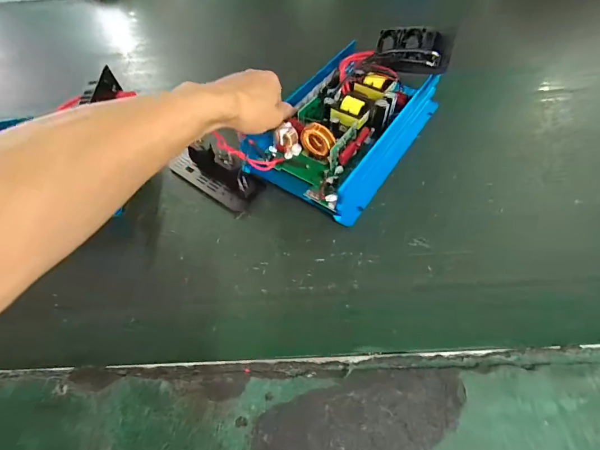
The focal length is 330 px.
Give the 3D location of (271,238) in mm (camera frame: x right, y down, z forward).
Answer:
(-35, 17, 395)

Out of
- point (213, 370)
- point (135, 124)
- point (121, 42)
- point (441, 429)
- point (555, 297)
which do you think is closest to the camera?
point (135, 124)

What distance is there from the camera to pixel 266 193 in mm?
415

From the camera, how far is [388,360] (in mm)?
301

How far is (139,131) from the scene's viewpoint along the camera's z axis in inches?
9.08

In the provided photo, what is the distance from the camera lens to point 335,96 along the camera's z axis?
17.21 inches

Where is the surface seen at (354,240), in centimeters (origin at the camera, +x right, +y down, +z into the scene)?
(6.5, 1.8, 39.3)

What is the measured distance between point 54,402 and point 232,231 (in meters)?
0.229

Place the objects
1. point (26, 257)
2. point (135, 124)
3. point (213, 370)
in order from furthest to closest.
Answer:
point (213, 370)
point (135, 124)
point (26, 257)

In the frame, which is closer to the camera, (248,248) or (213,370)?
(213,370)

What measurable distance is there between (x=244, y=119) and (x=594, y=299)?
0.420m

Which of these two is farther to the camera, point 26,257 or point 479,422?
point 479,422

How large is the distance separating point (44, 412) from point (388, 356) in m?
0.312

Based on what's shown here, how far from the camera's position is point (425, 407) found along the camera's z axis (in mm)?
276

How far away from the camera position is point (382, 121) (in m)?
0.416

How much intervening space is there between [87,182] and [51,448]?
24.2cm

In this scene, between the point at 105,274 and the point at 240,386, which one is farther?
the point at 105,274

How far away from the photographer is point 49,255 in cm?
18.8

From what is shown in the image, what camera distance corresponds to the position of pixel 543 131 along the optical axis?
0.452 meters

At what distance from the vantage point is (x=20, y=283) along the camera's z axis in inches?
6.92

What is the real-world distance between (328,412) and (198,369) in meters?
0.125

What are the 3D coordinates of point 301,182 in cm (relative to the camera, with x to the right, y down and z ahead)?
(0.2, -5.1, 39.7)

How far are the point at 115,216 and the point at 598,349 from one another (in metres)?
0.535
